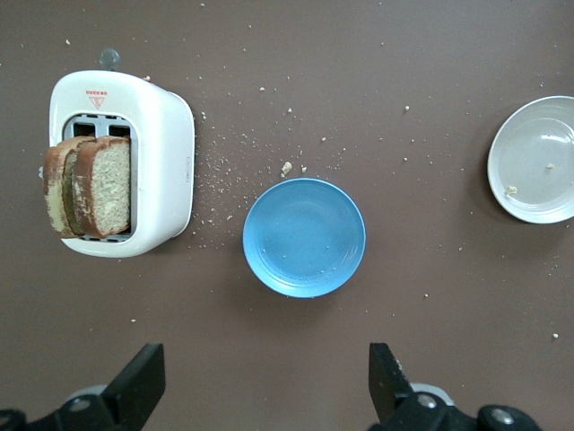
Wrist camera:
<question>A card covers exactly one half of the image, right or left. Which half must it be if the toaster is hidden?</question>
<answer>left</answer>
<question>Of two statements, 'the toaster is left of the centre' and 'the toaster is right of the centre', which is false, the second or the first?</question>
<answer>the second</answer>
